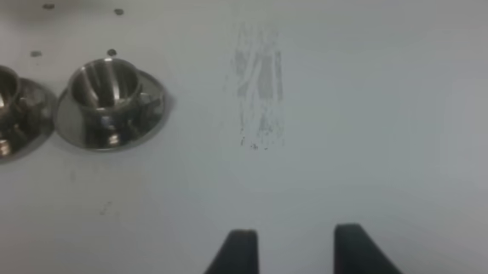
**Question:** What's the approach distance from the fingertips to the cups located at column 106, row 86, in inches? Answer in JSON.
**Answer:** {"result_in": 12.6}

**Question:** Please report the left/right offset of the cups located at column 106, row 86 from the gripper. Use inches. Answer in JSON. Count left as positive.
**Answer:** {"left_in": 5.7}

